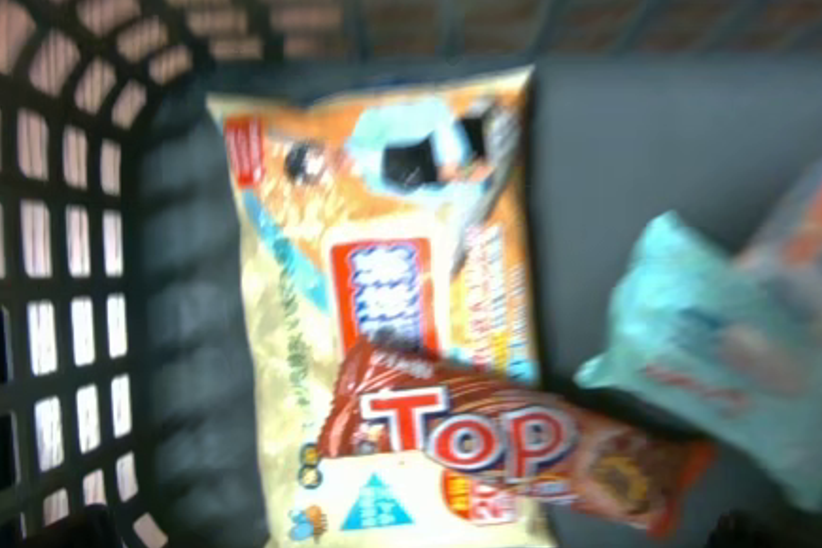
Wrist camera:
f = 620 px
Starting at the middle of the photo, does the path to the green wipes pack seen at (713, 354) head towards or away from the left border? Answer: Away from
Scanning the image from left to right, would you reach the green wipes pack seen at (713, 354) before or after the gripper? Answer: After
